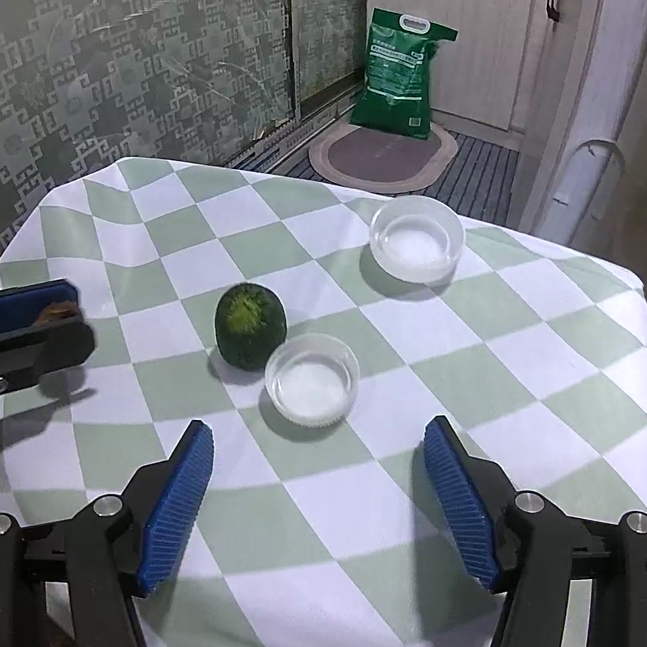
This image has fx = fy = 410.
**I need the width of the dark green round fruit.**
~26 millimetres

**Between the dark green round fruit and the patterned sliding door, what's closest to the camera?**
the dark green round fruit

